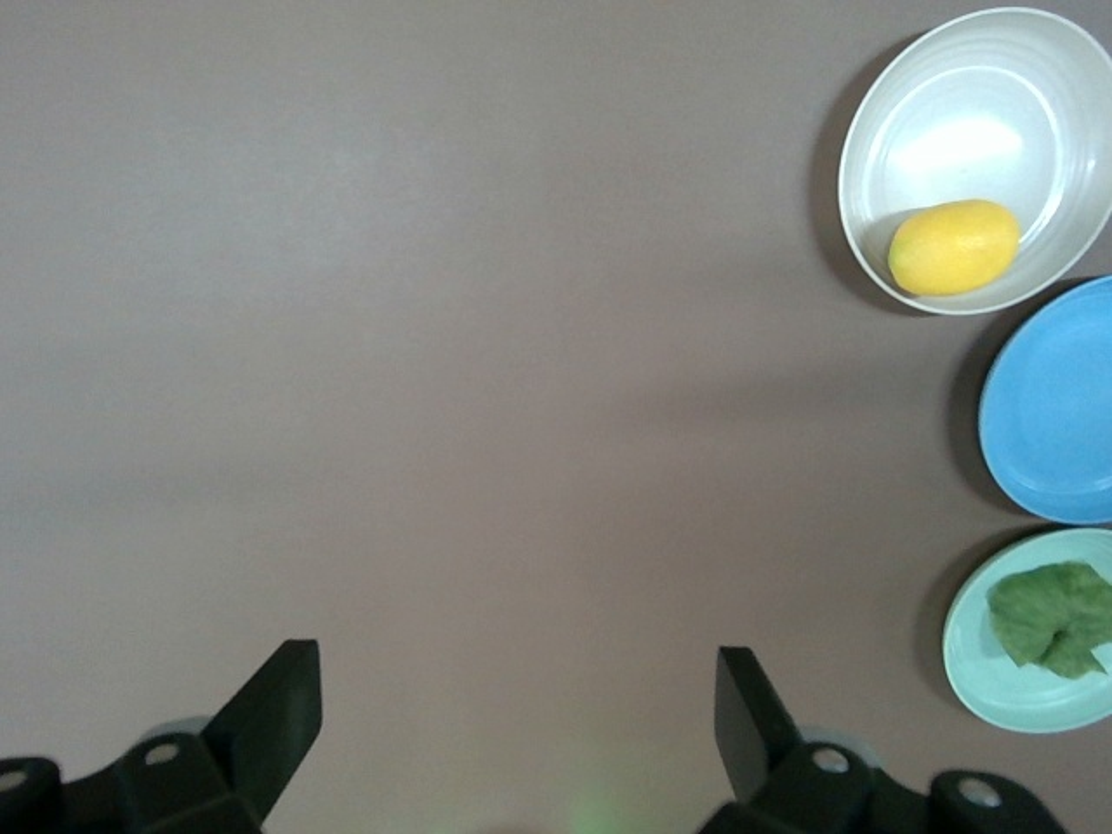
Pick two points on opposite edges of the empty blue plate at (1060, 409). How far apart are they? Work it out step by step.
True span: about 17.1 cm
Edges: (1045, 304), (1045, 518)
Span in pixels = 518 - 304 = 214 px
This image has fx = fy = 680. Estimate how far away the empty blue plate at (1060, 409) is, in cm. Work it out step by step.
Depth = focal length * true span / span in pixels = 680 * 17.1 / 214 = 54.3 cm
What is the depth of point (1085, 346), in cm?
51.1
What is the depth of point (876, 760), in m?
0.63
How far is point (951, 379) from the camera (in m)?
0.53
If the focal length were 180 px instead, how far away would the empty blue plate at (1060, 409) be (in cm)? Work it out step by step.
Depth = focal length * true span / span in pixels = 180 * 17.1 / 214 = 14.4 cm
